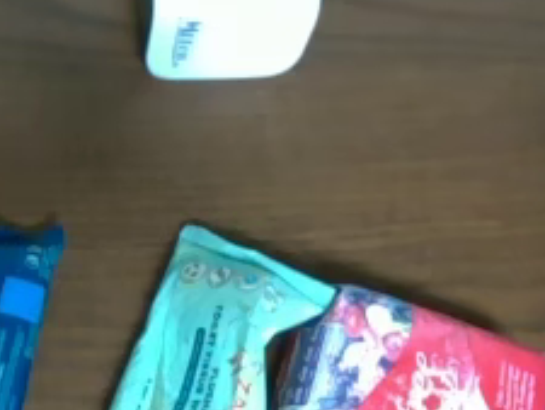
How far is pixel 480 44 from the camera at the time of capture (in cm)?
51.7

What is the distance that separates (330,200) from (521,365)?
0.131 metres

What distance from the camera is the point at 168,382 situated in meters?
0.343

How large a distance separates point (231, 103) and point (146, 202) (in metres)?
0.079

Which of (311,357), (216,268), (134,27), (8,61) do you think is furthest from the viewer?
(134,27)

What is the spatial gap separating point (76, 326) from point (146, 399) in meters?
0.052

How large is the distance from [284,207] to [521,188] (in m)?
0.153

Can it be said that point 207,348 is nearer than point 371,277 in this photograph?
Yes

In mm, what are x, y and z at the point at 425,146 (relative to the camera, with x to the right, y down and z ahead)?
(87, -33, 472)

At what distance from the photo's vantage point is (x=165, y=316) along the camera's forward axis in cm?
36.3

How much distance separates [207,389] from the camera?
0.336 m

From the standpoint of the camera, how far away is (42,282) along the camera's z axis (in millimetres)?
338

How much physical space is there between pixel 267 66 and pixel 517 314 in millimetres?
194

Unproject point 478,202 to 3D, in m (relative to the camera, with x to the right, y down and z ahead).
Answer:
(0.118, -0.001, 0.469)

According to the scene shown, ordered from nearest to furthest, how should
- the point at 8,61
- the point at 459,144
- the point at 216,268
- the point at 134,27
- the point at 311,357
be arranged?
the point at 311,357, the point at 216,268, the point at 8,61, the point at 134,27, the point at 459,144

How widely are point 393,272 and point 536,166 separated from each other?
127 millimetres

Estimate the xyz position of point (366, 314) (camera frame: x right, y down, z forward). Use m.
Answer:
(0.041, 0.049, 0.355)

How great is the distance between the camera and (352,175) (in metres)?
0.447

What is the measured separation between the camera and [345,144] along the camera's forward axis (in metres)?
0.454

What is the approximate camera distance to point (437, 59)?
1.643 feet

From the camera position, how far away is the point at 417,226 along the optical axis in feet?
1.470

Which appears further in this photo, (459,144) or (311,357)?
(459,144)

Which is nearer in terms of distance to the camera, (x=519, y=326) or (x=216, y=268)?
(x=216, y=268)
